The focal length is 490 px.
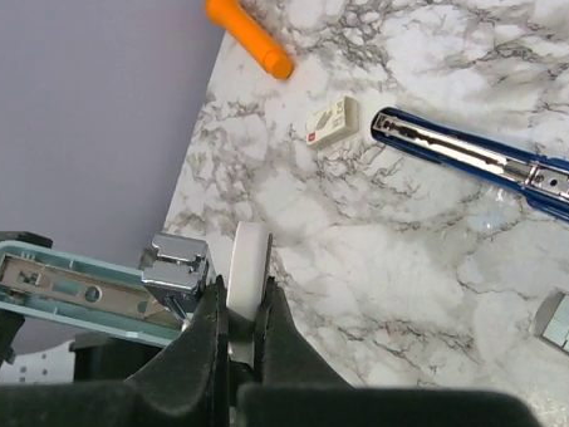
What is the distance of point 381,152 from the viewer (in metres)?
0.422

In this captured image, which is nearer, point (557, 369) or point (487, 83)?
point (557, 369)

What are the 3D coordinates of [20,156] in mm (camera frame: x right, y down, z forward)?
(-356, -77, 653)

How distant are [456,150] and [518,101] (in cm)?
5.2

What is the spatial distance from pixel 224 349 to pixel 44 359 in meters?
0.488

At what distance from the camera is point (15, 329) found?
0.202 m

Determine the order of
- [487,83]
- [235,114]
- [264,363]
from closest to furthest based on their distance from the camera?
[264,363], [487,83], [235,114]

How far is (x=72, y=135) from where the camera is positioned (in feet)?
2.229

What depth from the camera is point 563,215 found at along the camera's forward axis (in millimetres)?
286

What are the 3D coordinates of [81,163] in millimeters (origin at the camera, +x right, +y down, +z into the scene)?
(-290, -71, 696)

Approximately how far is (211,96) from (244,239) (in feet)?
2.033

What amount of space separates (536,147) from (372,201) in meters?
0.137

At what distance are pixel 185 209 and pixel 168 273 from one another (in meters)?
0.584

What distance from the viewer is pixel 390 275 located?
0.386 metres

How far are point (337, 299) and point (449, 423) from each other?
0.400 m

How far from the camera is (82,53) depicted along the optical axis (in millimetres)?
659

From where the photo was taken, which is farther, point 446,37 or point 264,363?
point 446,37

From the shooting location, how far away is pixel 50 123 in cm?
66.2

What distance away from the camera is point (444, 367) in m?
0.332

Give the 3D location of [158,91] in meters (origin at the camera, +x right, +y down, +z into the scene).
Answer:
(-0.184, -0.179, 0.724)

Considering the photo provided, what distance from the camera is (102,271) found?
19.5 centimetres

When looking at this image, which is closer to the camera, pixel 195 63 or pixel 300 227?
pixel 300 227

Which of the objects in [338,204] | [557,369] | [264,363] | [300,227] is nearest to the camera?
[264,363]
